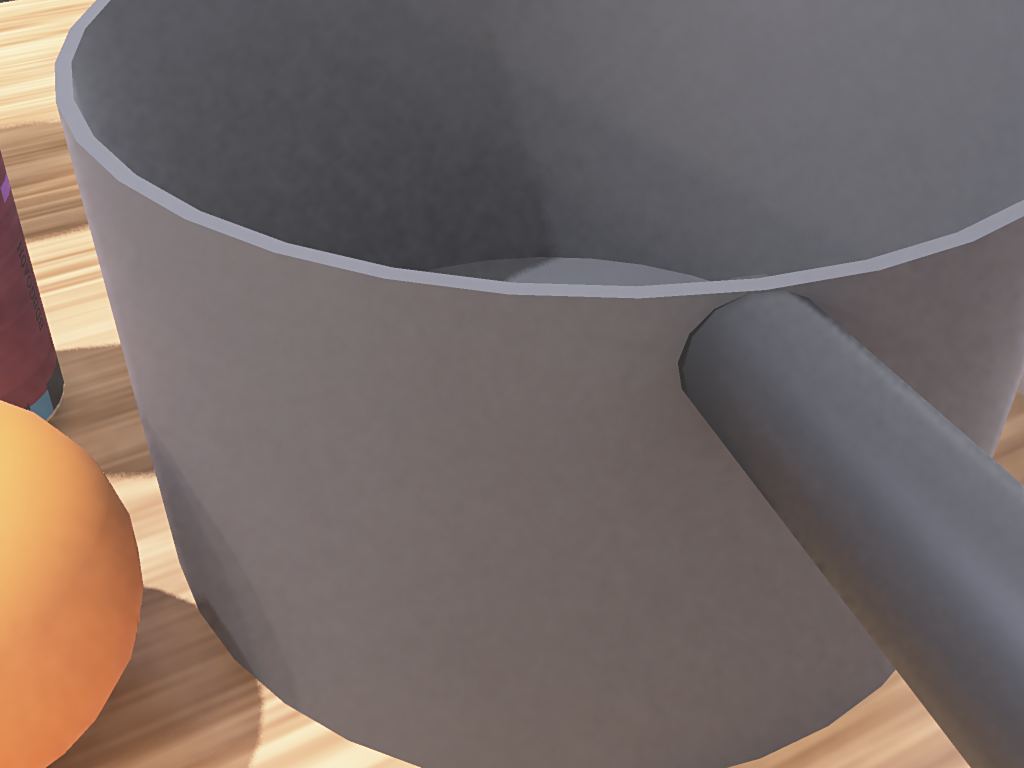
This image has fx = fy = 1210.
Is the camera more than 10 inches away from point column 487, row 313?
1: Yes
2: No
=> 2
Guess how far point column 920, row 134 is from the lens.
1: 11.7 inches
2: 6.8 inches
=> 1
How far does the camera sit from point column 611, row 706?
1: 5.4 inches
2: 21.5 inches
3: 8.5 inches
4: 13.6 inches
=> 3
What's the distance to point column 216, row 210 from the camera position?
1: 19.3 inches
2: 30.8 inches
3: 12.1 inches
=> 3
Q: distance between point column 216, row 210 and point column 920, row 134?
1: 7.0 inches
2: 14.5 inches
=> 1
What's the as-the-crow-flies distance from point column 136, row 498 to point column 487, row 313?
1: 3.2 inches
2: 6.5 inches
=> 2
Guess how far point column 136, row 498 is from the lens.
1: 1.2 inches
2: 5.4 inches
3: 11.7 inches
4: 2.5 inches
=> 3
